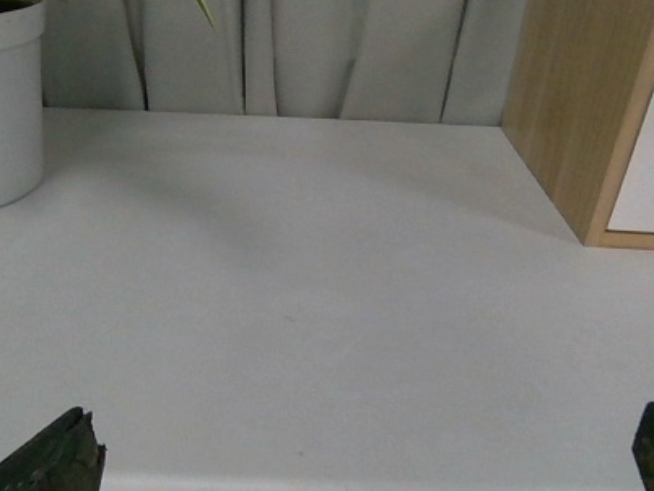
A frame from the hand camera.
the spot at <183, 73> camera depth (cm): 67.0
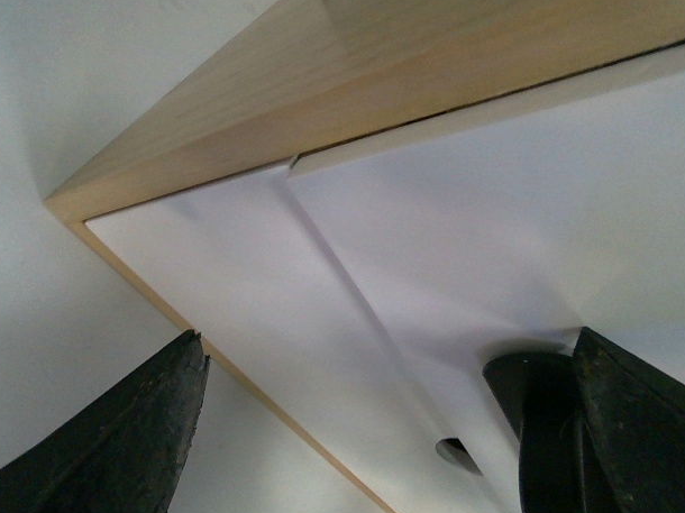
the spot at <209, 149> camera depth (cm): 10.3
